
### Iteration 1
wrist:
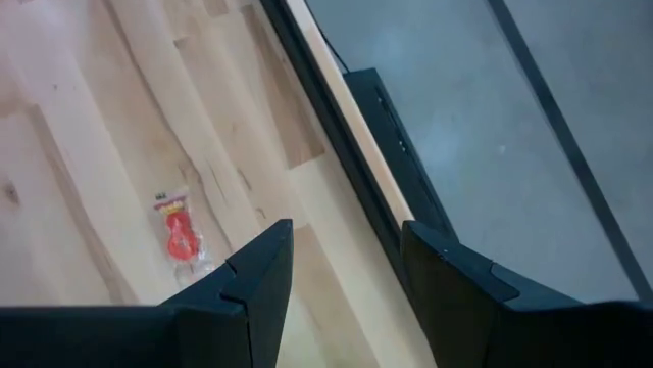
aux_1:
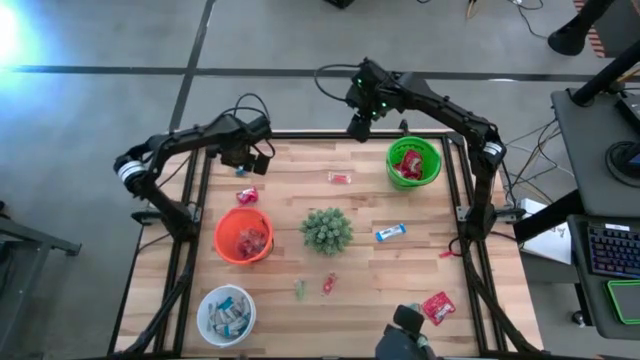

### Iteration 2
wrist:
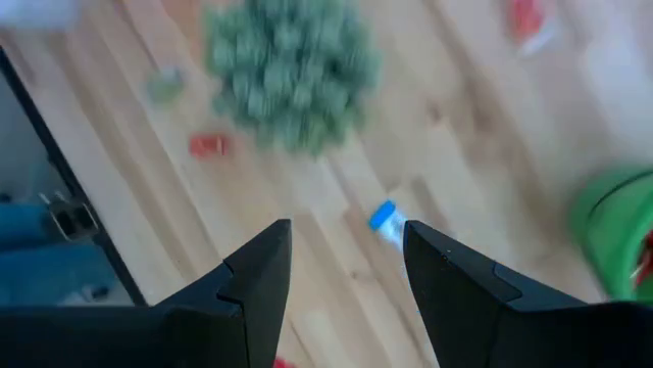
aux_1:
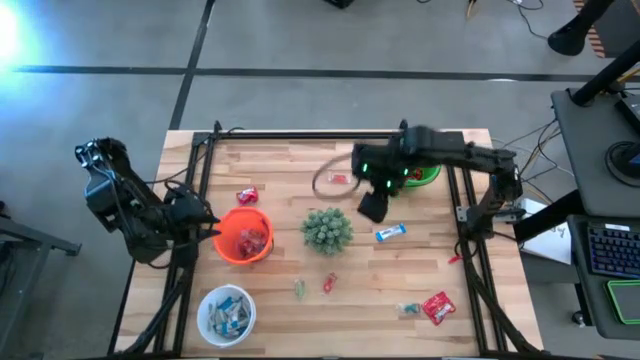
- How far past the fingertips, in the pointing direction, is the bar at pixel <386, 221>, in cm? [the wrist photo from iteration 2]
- 23 cm
